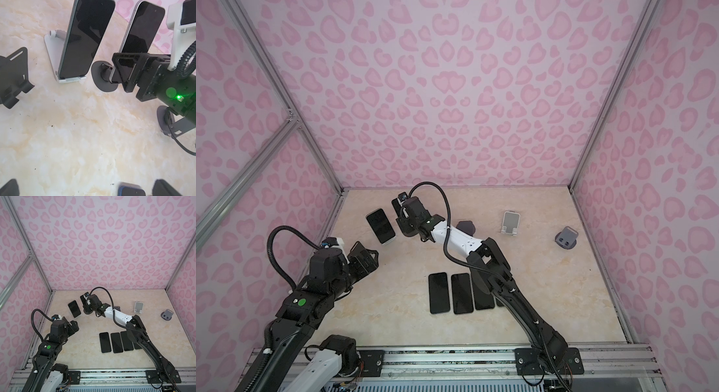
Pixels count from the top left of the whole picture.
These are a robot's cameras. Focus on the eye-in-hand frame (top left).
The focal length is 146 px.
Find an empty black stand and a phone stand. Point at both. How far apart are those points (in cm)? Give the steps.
Empty black stand: pixel (0, 80), depth ≈ 19.2 cm
Phone stand: pixel (102, 81), depth ≈ 36.8 cm
Gap in the image plane ≈ 15.7 cm
Depth gap = 36.8 − 19.2 = 17.6 cm
Straight-line distance = √(gap in the image plane² + depth gap²) = √(15.7² + 17.6²) = 23.6 cm
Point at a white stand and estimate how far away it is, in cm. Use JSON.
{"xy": [50, 51], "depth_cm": 31.5}
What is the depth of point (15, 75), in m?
0.22
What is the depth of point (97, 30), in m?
0.24
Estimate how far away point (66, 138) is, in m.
0.28
